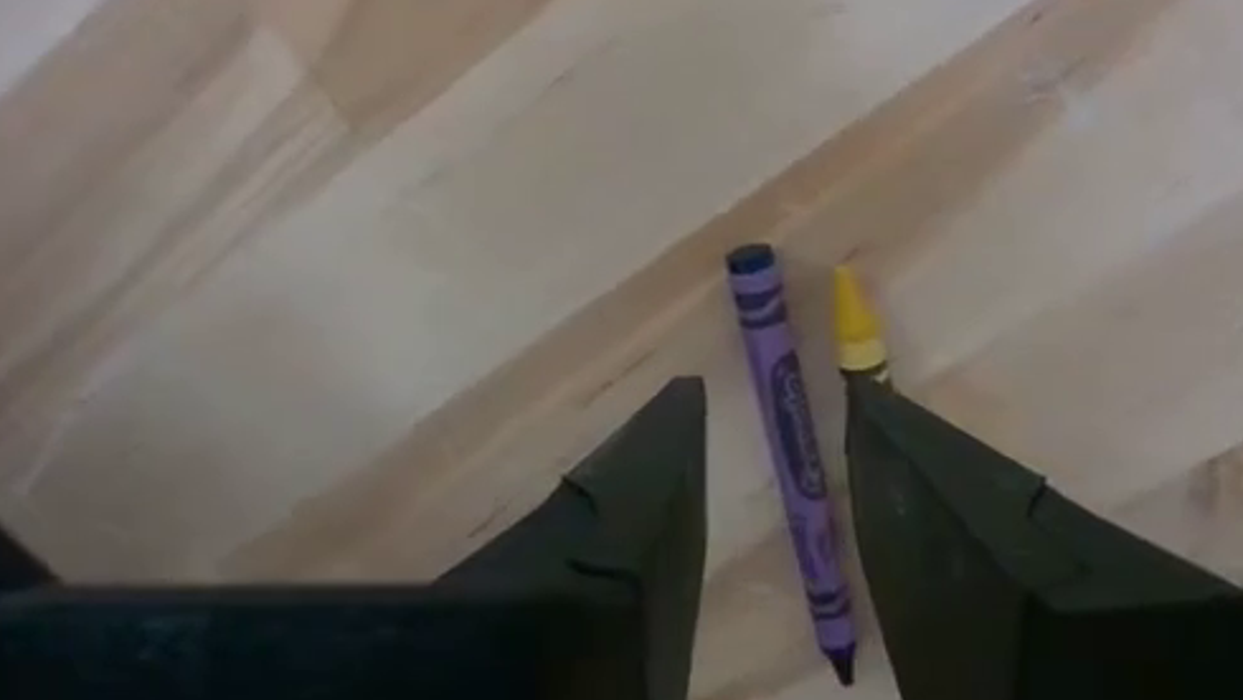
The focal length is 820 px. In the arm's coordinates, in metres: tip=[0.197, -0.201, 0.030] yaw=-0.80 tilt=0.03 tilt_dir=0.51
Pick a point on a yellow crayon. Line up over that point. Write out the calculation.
Yellow crayon: at (858, 323)
Spot straight below the gripper: (765, 333)
Error right in the picture ≈ 0.017 m
Error up in the picture ≈ 0.000 m
Picture right, in the arm's axes = (cos(yaw), sin(yaw)) = (cos(-0.80), sin(-0.80)) = (0.697, -0.717)
Picture up, in the arm's axes = (-sin(yaw), cos(yaw)) = (0.717, 0.697)
Move = error right × picture right + error up × picture up = 0.017 × (0.697, -0.717) + 0.000 × (0.717, 0.697) = (0.012, -0.012) m
Target = tip + move = (0.197, -0.201) + (0.012, -0.012) = (0.209, -0.213) m
Distance to move = √(0.012² + (-0.012)²) = 0.017 m
Lined up to begin with (within 0.02 m)? 0.017 < 0.02, so yes
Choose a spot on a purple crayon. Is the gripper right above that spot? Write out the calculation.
Purple crayon: at (790, 452)
Spot straight below the gripper: (765, 333)
Error right in the picture ≈ 0.005 m
Error up in the picture ≈ -0.021 m
Picture right, in the arm's axes = (cos(yaw), sin(yaw)) = (cos(-0.80), sin(-0.80)) = (0.697, -0.717)
Picture up, in the arm's axes = (-sin(yaw), cos(yaw)) = (0.717, 0.697)
Move = error right × picture right + error up × picture up = 0.005 × (0.697, -0.717) + (-0.021) × (0.717, 0.697) = (-0.012, -0.018) m
Target = tip + move = (0.197, -0.201) + (-0.012, -0.018) = (0.185, -0.219) m
Distance to move = √((-0.012)² + (-0.018)²) = 0.022 m
Lined up (within 0.02 m)? 0.022 ≥ 0.02, so no
